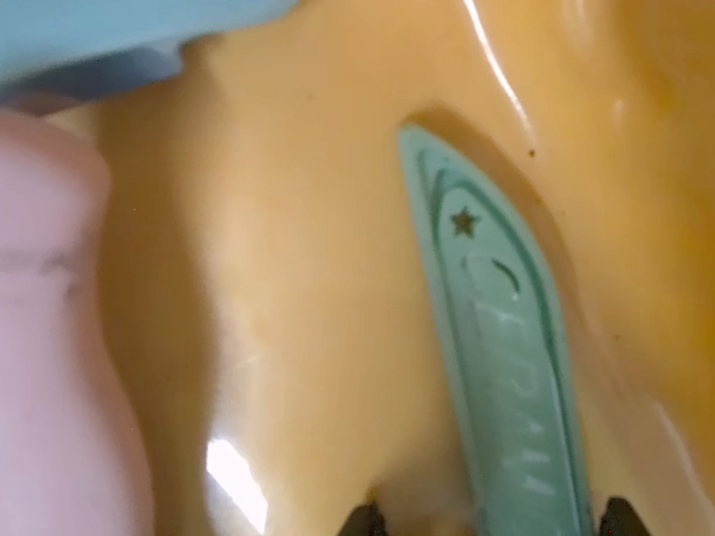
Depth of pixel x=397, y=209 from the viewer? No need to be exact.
0.09 m from the camera.

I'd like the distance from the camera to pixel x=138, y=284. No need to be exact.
That's 0.09 m.

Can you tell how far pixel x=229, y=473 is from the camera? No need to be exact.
It's about 0.10 m away.

